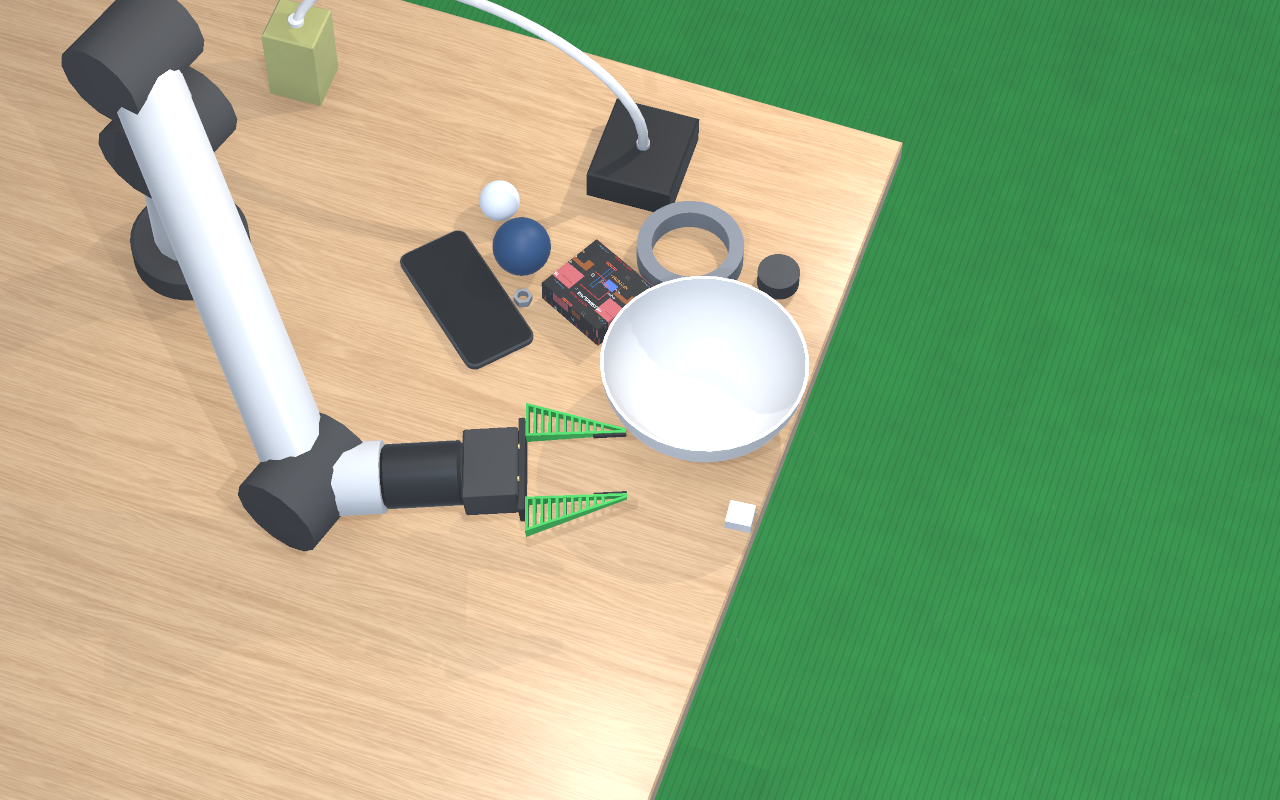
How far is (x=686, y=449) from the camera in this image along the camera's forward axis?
2716 millimetres

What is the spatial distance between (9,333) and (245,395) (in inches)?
12.45

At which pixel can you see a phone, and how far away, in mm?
[466,299], 2884 mm

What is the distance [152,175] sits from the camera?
266.4 centimetres

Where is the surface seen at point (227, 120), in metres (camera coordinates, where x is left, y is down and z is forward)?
(0.380, -0.257, 2.750)

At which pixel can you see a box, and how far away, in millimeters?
(593, 289), 2867 millimeters

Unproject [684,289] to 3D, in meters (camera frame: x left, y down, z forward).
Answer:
(-0.042, -0.105, 2.826)

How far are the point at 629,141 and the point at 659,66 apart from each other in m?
1.259

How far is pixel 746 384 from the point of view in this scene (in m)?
2.837

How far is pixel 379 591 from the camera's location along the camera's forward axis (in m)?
2.721

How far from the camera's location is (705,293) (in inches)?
111.48

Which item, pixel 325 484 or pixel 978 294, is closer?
pixel 325 484

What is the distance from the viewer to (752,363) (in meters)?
2.840

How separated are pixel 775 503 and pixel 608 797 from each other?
4.051ft

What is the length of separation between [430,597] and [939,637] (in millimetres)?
1148

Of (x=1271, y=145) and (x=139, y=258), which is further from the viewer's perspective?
(x=1271, y=145)

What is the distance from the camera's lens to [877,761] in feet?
11.882

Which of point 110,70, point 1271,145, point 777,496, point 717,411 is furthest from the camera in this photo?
point 1271,145

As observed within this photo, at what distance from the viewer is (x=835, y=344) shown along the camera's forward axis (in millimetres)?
3944
